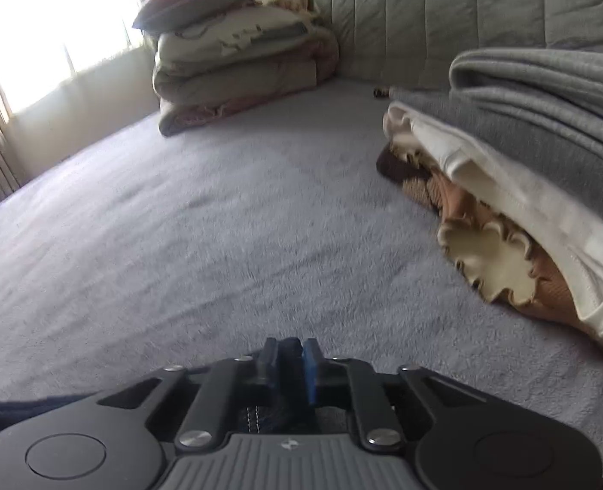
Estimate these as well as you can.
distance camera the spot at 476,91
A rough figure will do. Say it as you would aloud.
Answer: Seventeen centimetres.
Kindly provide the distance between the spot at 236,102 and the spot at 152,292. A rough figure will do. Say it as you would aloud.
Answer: Sixty-four centimetres.
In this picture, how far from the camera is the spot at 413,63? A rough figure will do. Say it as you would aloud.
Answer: Fifty-seven centimetres.
